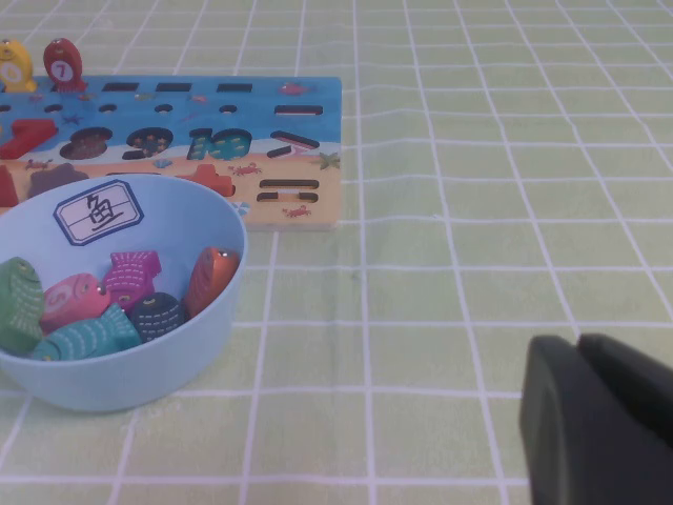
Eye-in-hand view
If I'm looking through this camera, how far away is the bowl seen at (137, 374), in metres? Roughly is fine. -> Approximately 0.24 m
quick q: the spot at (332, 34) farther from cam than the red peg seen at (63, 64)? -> Yep
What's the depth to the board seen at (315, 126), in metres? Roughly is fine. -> Approximately 0.43 m
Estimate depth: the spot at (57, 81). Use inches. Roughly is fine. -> Approximately 18 in
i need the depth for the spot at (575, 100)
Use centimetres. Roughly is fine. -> Approximately 45 cm
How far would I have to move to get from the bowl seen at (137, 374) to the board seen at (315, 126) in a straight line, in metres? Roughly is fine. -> Approximately 0.24 m
